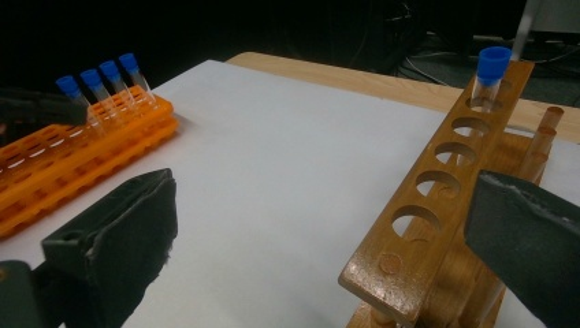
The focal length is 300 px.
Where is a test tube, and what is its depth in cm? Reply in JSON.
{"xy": [127, 59], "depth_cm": 34.0}
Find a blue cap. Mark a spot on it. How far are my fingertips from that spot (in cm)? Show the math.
Where the fingertips would meet: at (313, 181), depth ≈ 11.2 cm
Blue cap: at (494, 56), depth ≈ 18.1 cm
Ahead = object depth − fingertip depth = 18.1 − 11.2 = 6.9 cm
Right of the fingertips ≈ 11.7 cm
Down from the fingertips ≈ -7.2 cm
Distance = √(ahead² + right² + down²) = √(6.9² + 11.7² + (-7.2)²) = 15.4 cm
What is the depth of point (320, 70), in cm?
54.0
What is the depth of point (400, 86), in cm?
44.9
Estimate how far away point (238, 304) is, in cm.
22.0
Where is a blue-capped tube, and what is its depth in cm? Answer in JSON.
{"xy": [67, 85], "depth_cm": 31.2}
